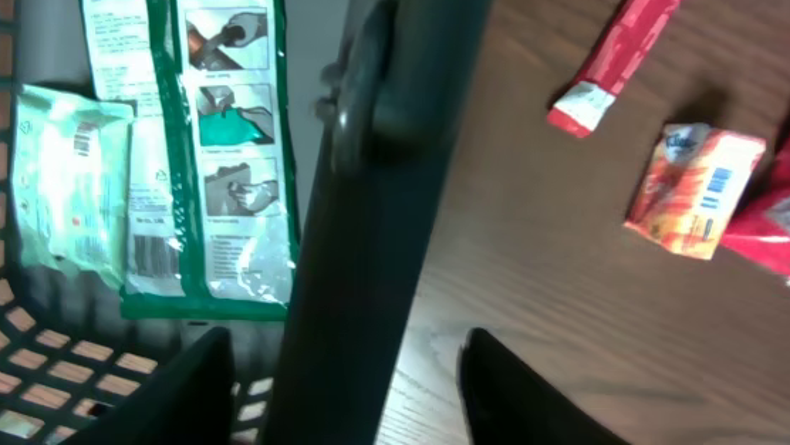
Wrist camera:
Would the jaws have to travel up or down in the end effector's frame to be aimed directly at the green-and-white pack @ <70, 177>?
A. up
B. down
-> B.
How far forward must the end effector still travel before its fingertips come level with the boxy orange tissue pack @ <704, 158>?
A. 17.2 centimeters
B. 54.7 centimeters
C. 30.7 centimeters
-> A.
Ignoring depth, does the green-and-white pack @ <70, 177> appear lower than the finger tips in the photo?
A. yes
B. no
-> B.
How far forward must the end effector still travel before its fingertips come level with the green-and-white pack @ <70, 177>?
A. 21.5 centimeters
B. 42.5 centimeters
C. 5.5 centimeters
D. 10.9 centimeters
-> A.
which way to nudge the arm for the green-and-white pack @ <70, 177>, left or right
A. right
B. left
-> B.
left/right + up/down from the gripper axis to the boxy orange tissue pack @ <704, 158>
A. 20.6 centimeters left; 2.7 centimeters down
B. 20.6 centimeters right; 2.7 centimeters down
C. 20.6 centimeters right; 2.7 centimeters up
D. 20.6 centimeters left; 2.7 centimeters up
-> B.
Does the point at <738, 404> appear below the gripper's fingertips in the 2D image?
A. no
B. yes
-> B.
